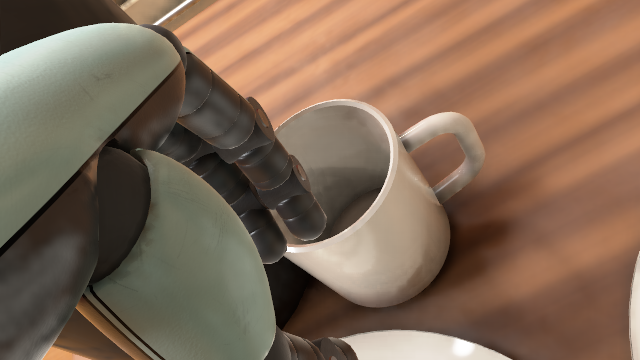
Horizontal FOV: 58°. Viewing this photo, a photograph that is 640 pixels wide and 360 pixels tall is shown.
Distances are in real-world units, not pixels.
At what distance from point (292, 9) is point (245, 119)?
39.8 centimetres

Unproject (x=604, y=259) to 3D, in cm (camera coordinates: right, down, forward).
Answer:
(14.8, 4.1, 29.9)

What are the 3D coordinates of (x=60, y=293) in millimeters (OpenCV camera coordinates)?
(-32, 14, 71)

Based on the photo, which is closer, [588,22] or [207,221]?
[207,221]

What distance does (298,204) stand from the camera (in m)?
0.191

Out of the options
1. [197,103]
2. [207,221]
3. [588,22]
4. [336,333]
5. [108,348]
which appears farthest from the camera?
[588,22]

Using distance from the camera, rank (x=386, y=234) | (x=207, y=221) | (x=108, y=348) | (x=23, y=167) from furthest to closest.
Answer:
(x=108, y=348)
(x=386, y=234)
(x=207, y=221)
(x=23, y=167)

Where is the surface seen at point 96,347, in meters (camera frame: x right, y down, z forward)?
(-0.121, 0.091, 0.311)

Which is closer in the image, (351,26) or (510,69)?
(510,69)

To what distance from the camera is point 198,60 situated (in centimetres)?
14.6

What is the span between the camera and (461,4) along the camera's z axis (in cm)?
43.7

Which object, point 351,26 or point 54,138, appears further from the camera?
point 351,26

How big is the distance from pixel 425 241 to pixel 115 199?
0.244 meters

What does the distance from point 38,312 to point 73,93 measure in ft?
0.116

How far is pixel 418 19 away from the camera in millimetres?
451

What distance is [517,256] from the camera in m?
0.322

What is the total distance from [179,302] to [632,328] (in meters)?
0.242

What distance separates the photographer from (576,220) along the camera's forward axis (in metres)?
0.316

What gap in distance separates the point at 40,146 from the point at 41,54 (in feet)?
0.088

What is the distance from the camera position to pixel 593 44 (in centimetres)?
36.5

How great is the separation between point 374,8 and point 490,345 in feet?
0.970

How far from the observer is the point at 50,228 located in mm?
70

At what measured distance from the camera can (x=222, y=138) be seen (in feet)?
0.538
